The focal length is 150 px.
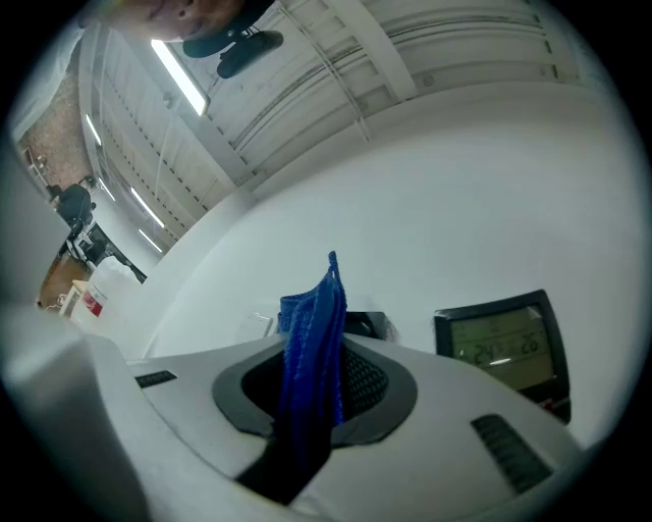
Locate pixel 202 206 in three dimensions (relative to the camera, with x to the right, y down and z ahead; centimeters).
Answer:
(-217.8, -92.0, 218.5)

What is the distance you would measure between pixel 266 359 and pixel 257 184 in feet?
5.857

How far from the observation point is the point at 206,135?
1.101 m

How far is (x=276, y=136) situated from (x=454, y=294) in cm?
169.7

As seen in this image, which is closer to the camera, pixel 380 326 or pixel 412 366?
pixel 412 366

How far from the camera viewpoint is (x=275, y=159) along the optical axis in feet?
4.511

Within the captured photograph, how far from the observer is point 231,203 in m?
1.262

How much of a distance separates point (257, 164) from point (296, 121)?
2.219 feet

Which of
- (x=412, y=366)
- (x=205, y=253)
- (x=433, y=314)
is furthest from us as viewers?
(x=205, y=253)

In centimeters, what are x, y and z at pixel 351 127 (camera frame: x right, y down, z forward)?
(15.2, -78.8, 75.5)

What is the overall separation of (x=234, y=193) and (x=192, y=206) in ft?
5.311

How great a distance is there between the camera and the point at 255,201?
142.7cm

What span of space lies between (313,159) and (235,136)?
1081mm

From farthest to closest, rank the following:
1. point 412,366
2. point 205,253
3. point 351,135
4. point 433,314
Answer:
point 205,253 > point 351,135 > point 433,314 > point 412,366

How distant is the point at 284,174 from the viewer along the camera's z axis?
45.30 inches

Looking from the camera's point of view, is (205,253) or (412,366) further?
(205,253)

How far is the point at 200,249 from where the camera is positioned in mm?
1043

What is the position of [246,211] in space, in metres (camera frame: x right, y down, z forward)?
(-0.776, -0.457, 1.348)

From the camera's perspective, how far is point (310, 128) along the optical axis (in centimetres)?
107.6

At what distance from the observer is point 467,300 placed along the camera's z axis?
0.086 meters

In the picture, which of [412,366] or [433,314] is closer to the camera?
[412,366]

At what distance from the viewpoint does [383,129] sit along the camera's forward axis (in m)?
0.706

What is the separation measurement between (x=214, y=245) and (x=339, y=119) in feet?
4.751
